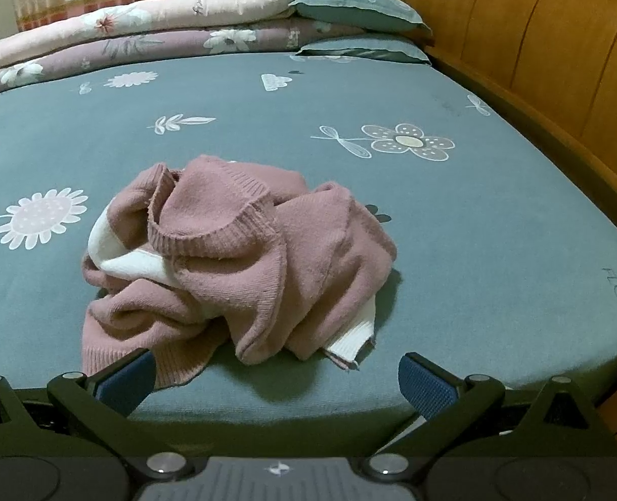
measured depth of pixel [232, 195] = 26.9 centimetres
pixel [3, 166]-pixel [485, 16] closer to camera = Pixel [3, 166]
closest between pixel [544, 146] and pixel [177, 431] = Pixel [177, 431]
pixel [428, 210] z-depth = 46.3 centimetres
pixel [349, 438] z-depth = 26.4 centimetres
